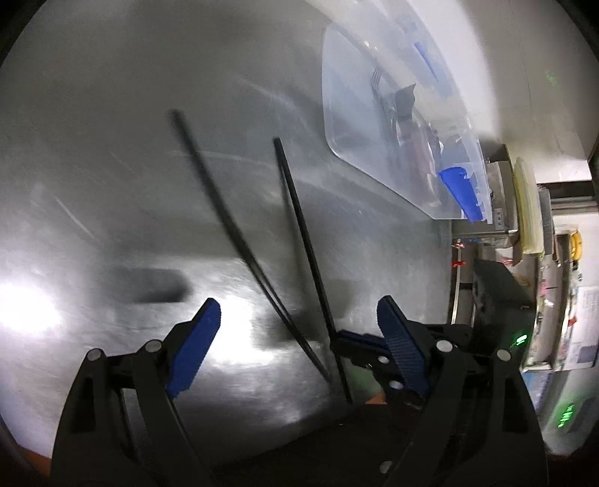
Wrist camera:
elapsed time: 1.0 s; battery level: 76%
**What's the camera depth reading for pixel x=191, y=165 (centimetres)? Just the number.**
13.4

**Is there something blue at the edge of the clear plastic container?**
Yes, there is.

**Camera-to-scratched steel desk at x=112, y=157 range (centimetres)? Just the number.**
9.8

**I need to know which is nearer the camera, pixel x=195, y=96 or pixel x=425, y=410.**
pixel x=425, y=410

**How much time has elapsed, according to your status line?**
1.0 s

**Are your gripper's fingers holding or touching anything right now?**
No, the blue-padded fingers are open with nothing gripped between them.

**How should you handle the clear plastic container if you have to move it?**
Grip it firmly by the rim and keep it level so the items inside don't spill.

